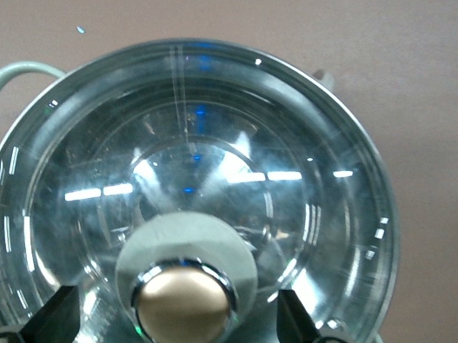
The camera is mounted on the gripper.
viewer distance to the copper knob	5.4 inches
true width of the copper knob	1.4 inches
